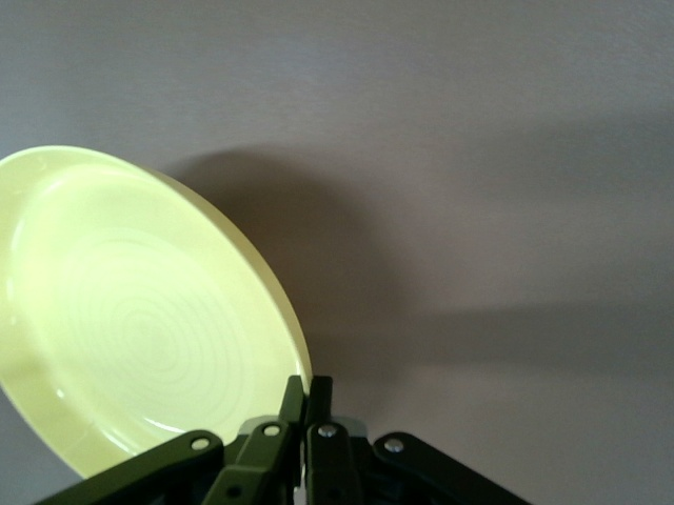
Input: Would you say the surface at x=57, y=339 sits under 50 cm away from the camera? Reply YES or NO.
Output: YES.
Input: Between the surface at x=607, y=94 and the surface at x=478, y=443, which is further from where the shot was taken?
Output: The surface at x=478, y=443.
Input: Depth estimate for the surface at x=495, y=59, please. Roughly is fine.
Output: Roughly 16 cm.
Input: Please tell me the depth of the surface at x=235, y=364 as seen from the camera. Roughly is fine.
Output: Roughly 18 cm from the viewpoint.
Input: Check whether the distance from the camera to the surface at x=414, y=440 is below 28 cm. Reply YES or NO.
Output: YES.
